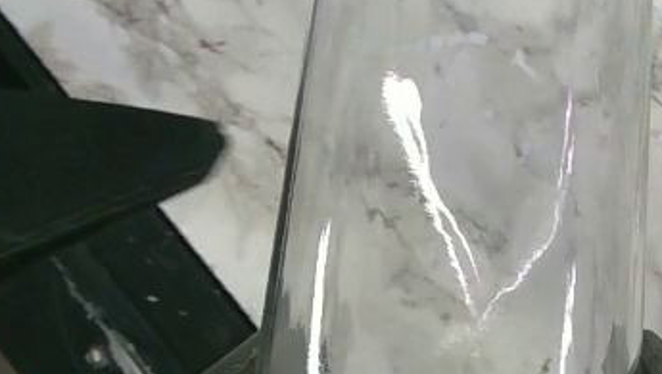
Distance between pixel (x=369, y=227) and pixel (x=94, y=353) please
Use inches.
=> approx. 13.9 in
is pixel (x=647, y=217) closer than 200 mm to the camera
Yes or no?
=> no
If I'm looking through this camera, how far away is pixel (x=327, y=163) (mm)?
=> approx. 132 mm
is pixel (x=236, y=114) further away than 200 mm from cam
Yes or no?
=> yes
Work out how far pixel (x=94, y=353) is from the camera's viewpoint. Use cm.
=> approx. 44.7 cm
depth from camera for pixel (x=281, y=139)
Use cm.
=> approx. 39.8 cm
